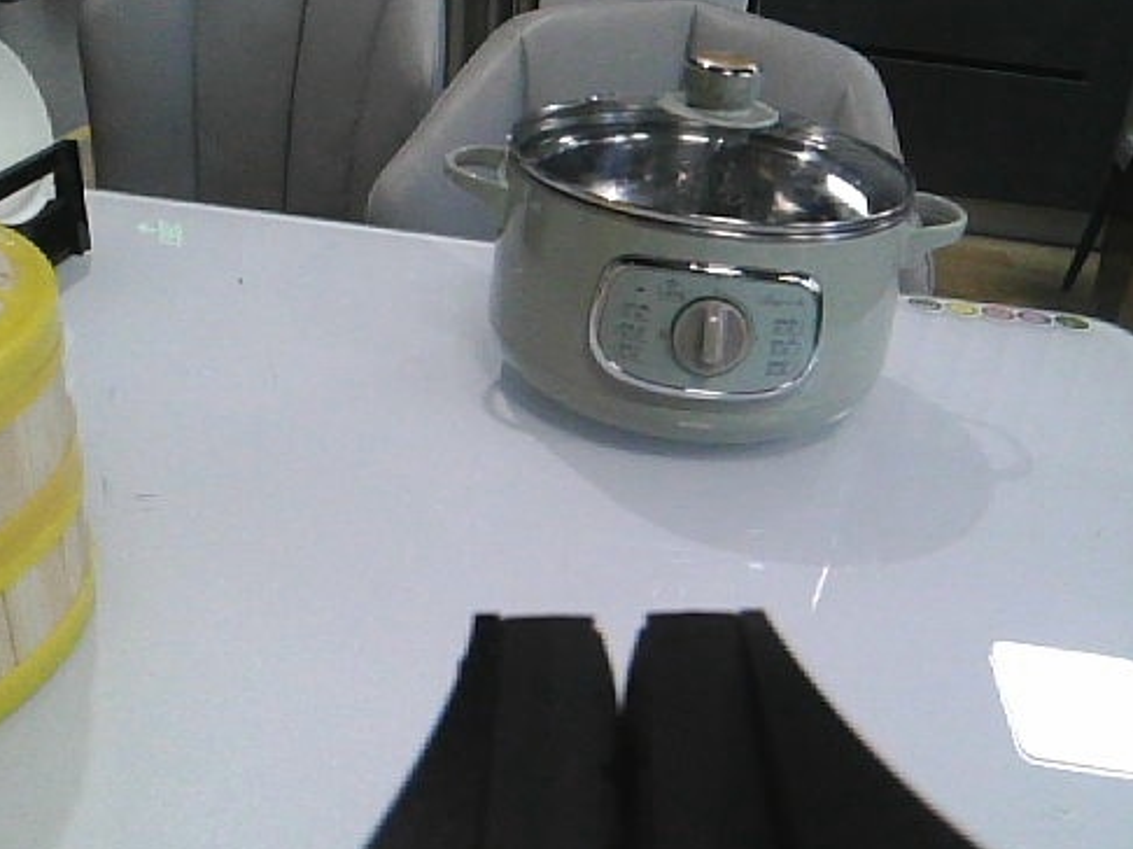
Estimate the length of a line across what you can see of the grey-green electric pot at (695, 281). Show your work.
Real size ≈ 18.3 cm
Edges: (693, 439), (710, 113)
Size in pixels = sqrt((710 - 693)^2 + (439 - 113)^2) = 326 px
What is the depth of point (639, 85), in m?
1.025
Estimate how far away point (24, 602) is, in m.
0.423
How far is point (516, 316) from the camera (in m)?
0.647
